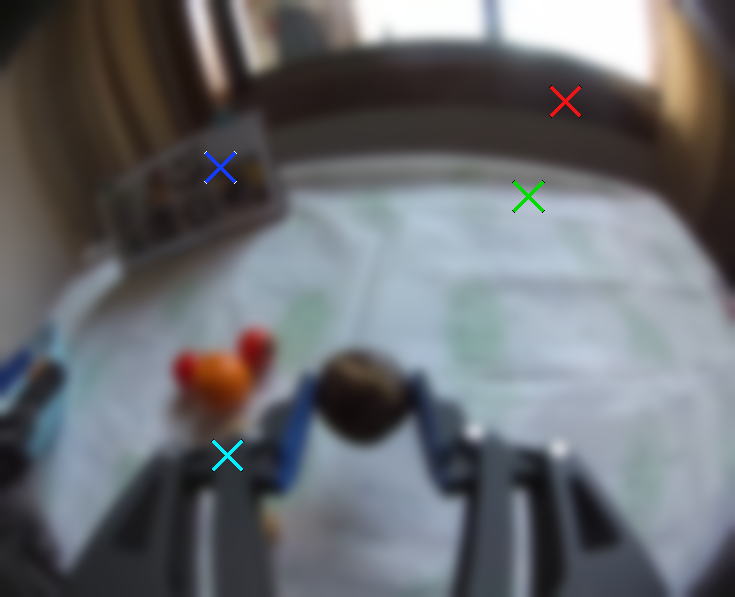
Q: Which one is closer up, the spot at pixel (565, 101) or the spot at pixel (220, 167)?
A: The spot at pixel (220, 167)
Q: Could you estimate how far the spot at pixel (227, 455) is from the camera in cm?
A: 6.2 centimetres
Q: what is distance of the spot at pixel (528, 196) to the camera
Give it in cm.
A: 28.6 centimetres
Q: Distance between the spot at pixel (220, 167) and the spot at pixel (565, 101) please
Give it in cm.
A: 68.8 centimetres
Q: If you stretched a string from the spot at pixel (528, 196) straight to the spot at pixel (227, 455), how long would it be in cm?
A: 36.0 centimetres
